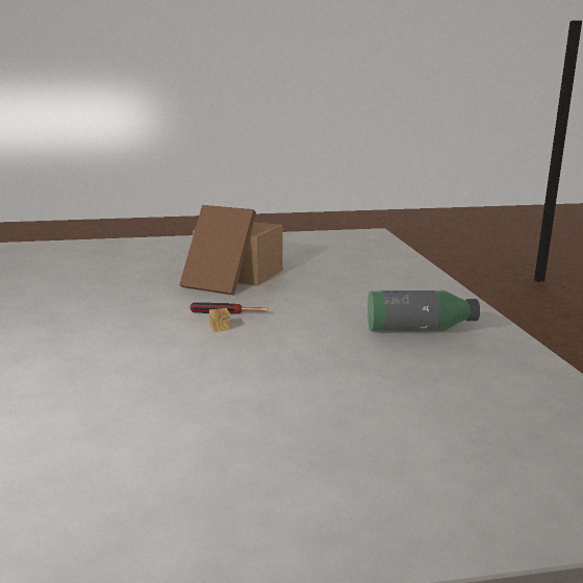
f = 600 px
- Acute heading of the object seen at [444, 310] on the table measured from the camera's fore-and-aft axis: 88 degrees
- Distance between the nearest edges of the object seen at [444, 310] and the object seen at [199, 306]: 0.144 m
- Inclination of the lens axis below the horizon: 19 degrees
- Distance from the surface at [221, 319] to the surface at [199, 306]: 0.076 m
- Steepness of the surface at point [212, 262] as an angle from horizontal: 56 degrees
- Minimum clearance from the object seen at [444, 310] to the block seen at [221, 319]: 0.190 m
